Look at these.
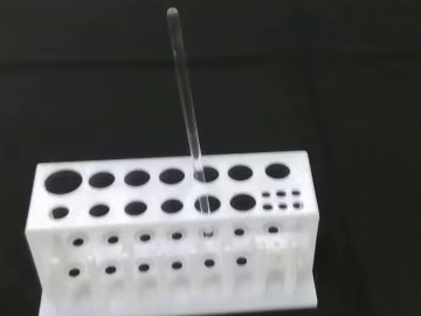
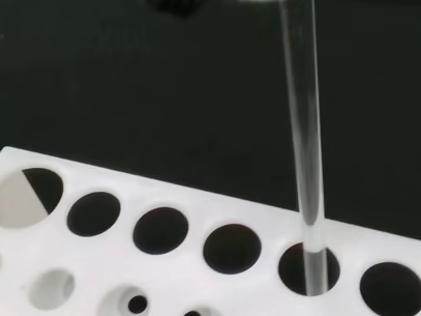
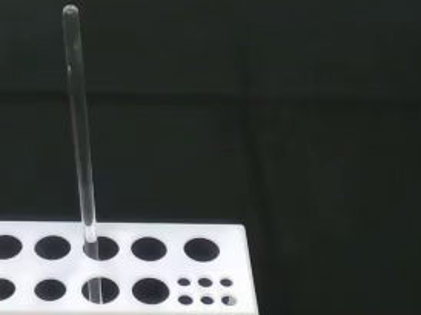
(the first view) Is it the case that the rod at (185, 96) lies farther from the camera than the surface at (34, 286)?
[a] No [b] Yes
a
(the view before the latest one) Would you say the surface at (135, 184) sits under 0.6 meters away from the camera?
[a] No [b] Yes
b
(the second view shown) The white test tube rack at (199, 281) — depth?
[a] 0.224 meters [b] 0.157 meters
a
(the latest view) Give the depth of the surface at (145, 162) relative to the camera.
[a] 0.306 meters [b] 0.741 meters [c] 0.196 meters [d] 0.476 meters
b
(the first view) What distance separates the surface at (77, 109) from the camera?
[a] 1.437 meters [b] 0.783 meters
b
